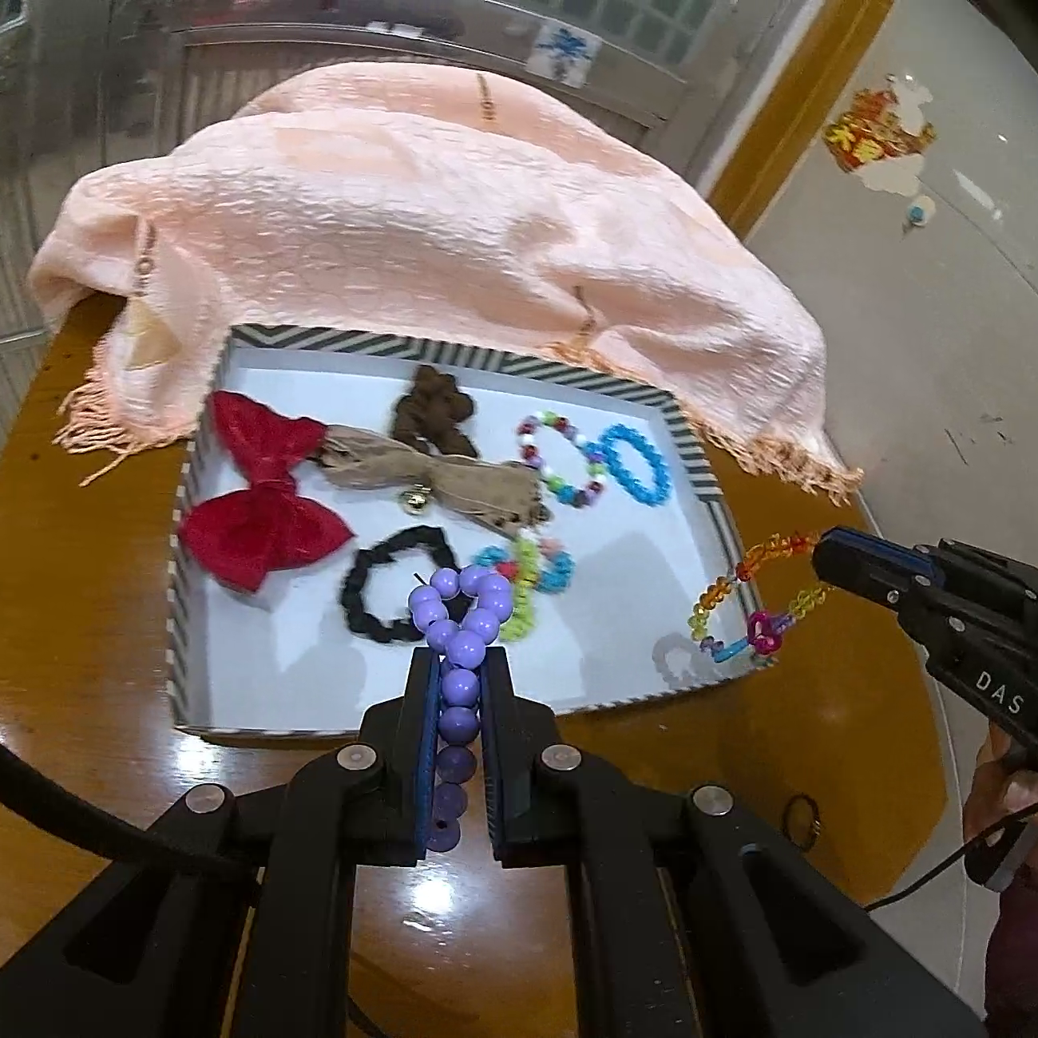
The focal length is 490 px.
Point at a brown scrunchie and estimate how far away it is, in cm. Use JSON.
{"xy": [434, 408], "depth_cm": 28.4}
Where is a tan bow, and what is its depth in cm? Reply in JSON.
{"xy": [438, 476], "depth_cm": 26.1}
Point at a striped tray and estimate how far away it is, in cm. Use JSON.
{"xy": [427, 350], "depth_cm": 29.8}
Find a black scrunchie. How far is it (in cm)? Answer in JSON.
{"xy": [382, 596], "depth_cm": 24.2}
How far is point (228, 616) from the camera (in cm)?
21.1
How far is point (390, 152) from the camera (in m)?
0.269
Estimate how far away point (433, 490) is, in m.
0.265
